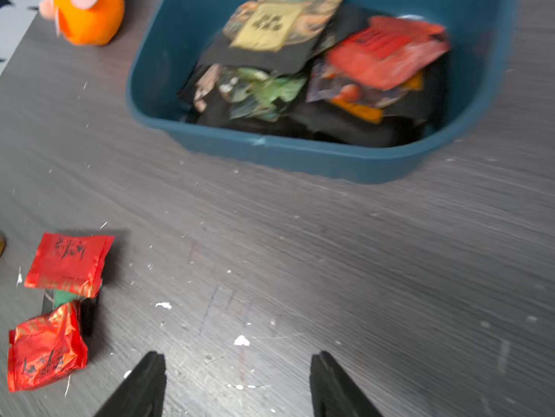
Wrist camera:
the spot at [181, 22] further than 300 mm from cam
nope
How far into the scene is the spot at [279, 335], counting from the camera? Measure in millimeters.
It's about 183 mm away.
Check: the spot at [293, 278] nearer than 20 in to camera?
yep
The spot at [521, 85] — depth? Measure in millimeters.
Somewhere near 195 mm.
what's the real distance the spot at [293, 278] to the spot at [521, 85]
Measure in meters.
roughly 0.19 m
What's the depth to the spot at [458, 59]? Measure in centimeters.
The depth is 19 cm.
